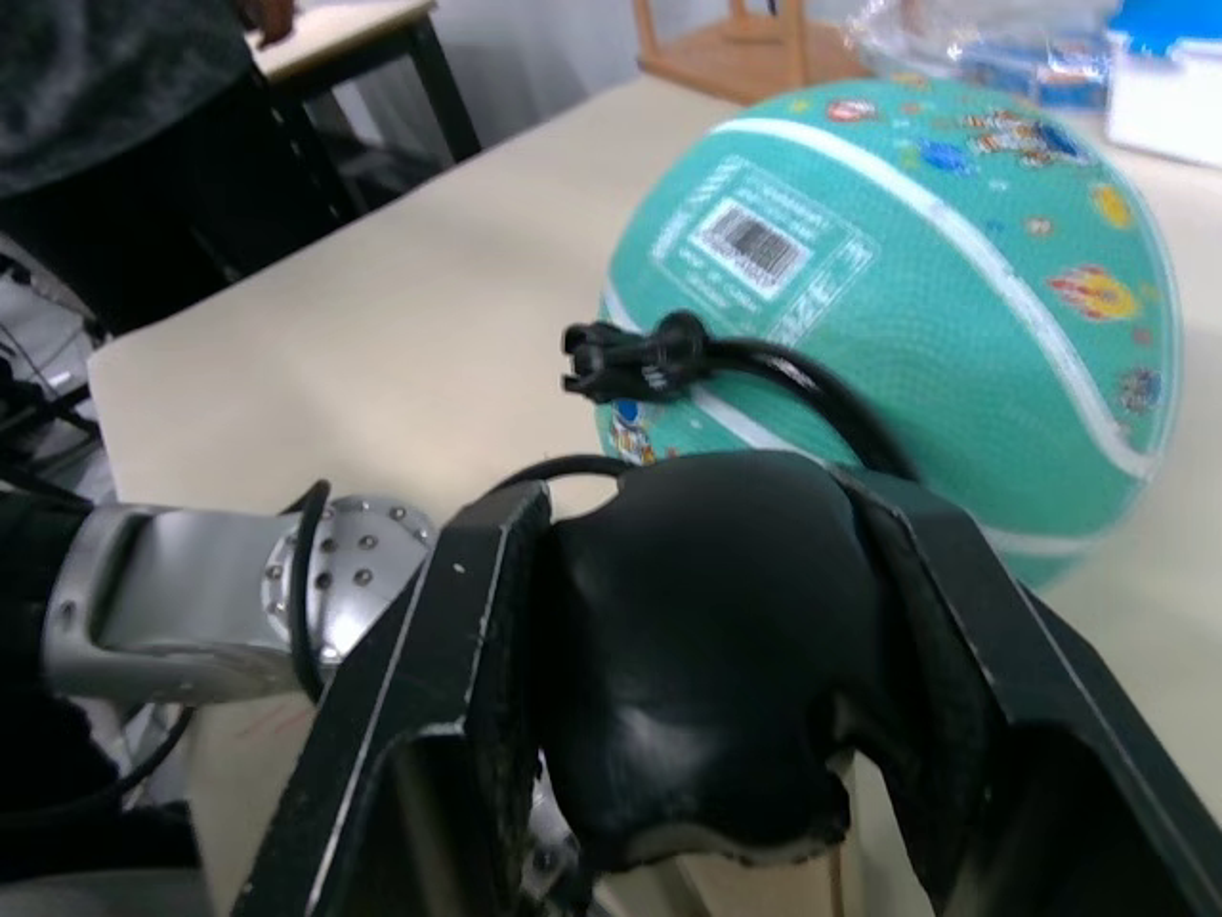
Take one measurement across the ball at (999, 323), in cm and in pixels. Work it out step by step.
True size ≈ 15.2 cm
Edges: (702, 140), (1171, 430)
Size in the image = √((1171 − 702)² + (430 − 140)²) = 551 px
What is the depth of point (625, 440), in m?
0.21
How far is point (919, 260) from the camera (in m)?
0.17
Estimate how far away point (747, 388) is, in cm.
18.1
